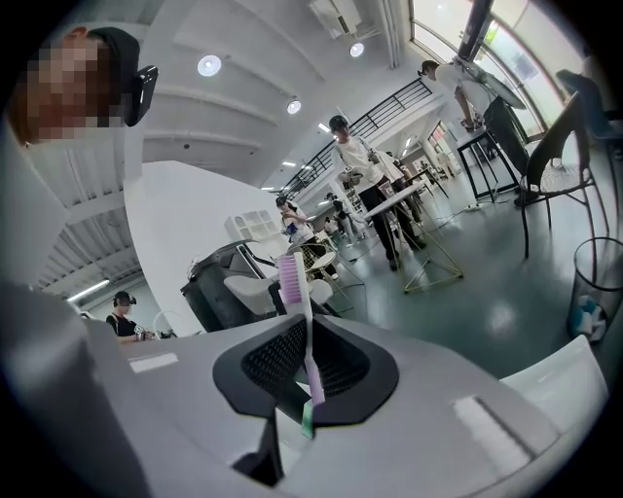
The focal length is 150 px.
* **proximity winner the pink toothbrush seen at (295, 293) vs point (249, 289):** pink toothbrush seen at (295, 293)
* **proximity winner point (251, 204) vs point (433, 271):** point (433, 271)
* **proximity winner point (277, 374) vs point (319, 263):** point (277, 374)
